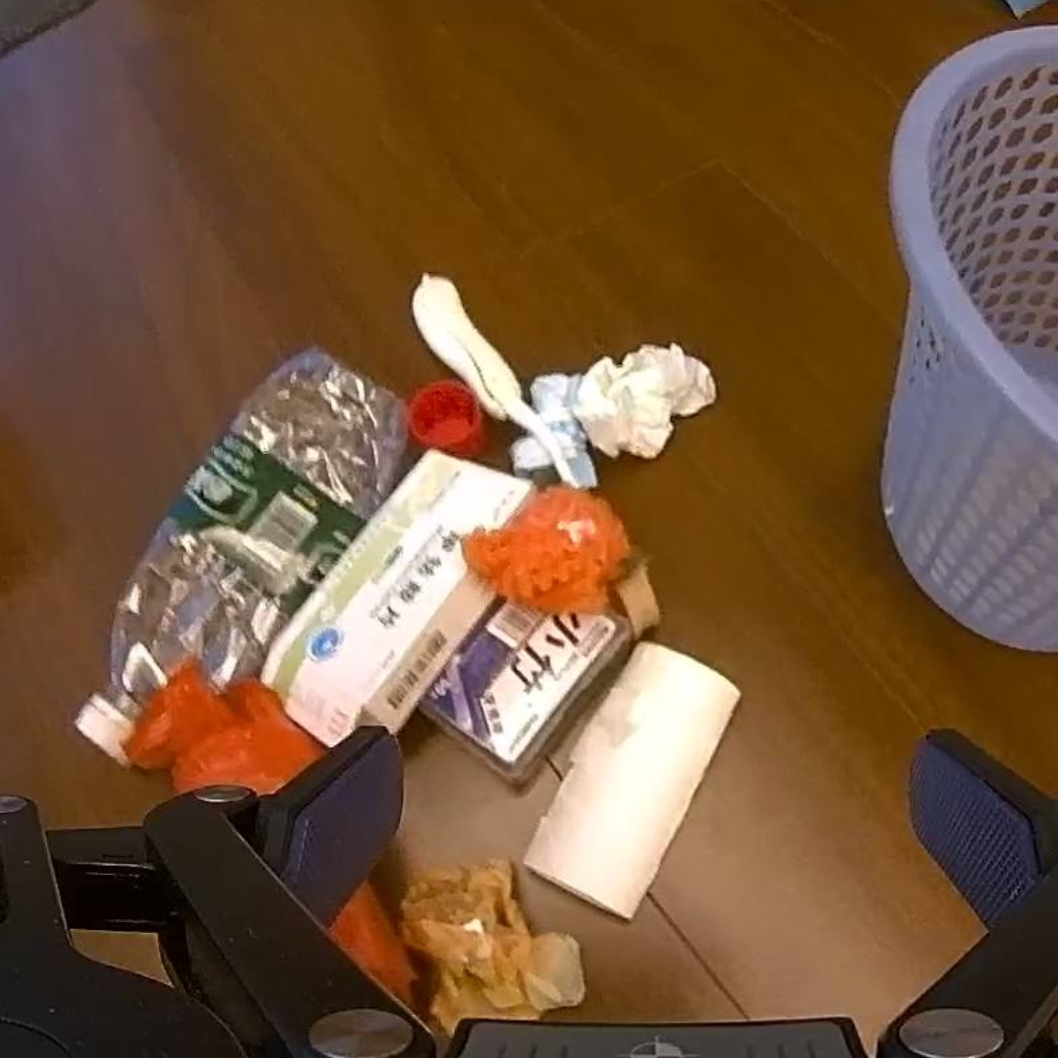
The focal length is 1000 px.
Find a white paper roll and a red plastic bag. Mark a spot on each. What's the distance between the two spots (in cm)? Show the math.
White paper roll: pixel (638, 785), depth ≈ 38.2 cm
Red plastic bag: pixel (214, 731), depth ≈ 38.2 cm
Gap across the image ≈ 17.8 cm
Depth gap = 38.2 − 38.2 = 0.0 cm
Distance = √(gap across the image² + depth gap²) = √(17.8² + 0.0²) = 17.8 cm
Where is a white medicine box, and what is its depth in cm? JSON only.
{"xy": [396, 610], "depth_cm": 40.5}
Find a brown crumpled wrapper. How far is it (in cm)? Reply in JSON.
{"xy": [483, 940], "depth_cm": 35.1}
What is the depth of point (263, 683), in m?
0.403
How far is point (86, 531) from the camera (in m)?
0.450
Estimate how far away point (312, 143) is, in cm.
57.2
